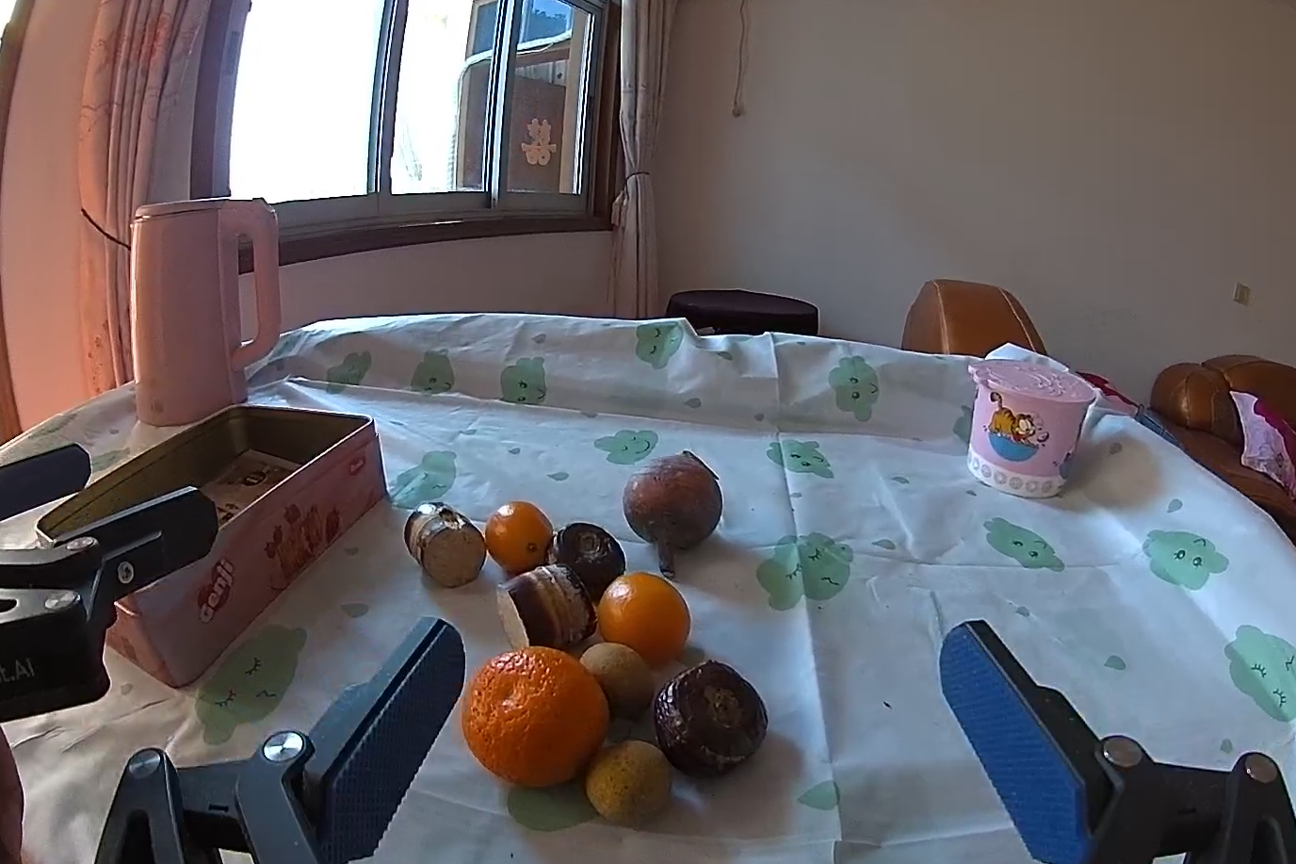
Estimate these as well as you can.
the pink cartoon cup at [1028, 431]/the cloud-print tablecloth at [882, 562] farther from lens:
pink cartoon cup
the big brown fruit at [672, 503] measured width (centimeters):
4.8
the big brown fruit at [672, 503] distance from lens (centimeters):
27.6
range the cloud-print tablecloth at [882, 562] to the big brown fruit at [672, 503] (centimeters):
11.7
